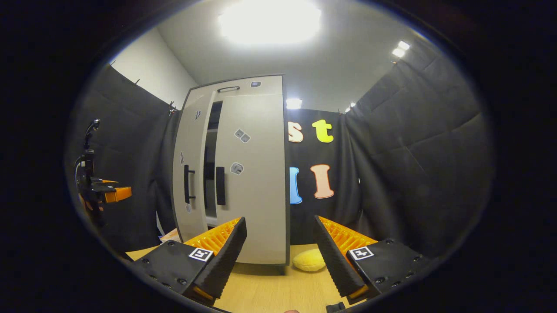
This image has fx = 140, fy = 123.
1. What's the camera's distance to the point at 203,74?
It's roughly 5.4 feet from the lens.
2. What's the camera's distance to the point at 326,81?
It's roughly 5.8 feet from the lens.
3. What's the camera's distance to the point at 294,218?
It's roughly 3.3 feet from the lens.
